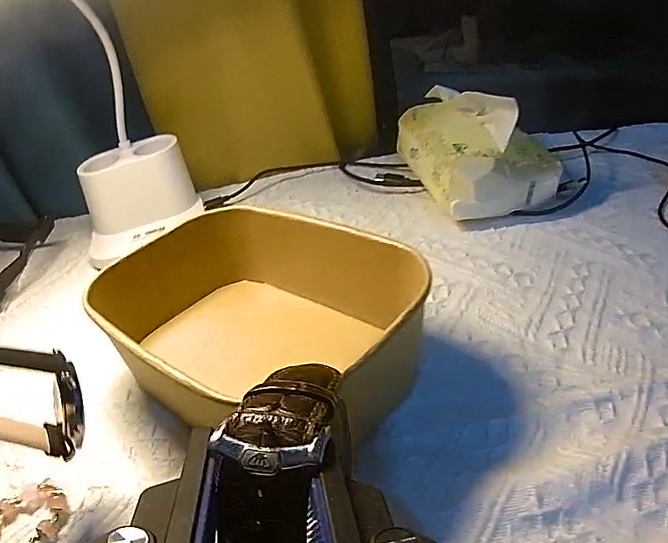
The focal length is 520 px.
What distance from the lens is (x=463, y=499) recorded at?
0.18 meters

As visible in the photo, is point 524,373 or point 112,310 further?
point 112,310

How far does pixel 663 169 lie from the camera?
0.39 m

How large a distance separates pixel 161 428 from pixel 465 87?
1.330 feet

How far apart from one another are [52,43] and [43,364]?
37.3 centimetres

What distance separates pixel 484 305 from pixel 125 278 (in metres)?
0.20

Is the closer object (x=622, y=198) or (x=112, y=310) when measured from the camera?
(x=112, y=310)

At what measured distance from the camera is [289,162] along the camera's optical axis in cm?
48.1

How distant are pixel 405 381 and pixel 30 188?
453 millimetres

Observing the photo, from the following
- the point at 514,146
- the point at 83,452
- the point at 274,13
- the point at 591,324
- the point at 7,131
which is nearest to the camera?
the point at 83,452

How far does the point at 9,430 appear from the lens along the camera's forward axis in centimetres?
15.9

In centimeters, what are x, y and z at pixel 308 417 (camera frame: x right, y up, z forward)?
(-0.5, -3.2, 11.0)

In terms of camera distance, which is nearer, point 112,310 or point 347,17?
point 112,310

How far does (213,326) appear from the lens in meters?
0.29

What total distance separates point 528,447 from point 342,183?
12.03 inches

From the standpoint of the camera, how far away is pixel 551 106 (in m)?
0.48

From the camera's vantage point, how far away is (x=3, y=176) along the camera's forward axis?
1.485 feet

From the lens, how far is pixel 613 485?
169 mm

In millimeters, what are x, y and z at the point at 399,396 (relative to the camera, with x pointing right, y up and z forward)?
(29, -54, 220)

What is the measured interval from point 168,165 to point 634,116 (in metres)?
0.49

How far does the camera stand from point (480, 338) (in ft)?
0.84

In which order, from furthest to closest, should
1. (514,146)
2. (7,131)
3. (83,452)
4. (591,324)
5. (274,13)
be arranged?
(7,131)
(274,13)
(514,146)
(591,324)
(83,452)

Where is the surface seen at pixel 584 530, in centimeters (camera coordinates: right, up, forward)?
(9.6, -9.1, 15.7)
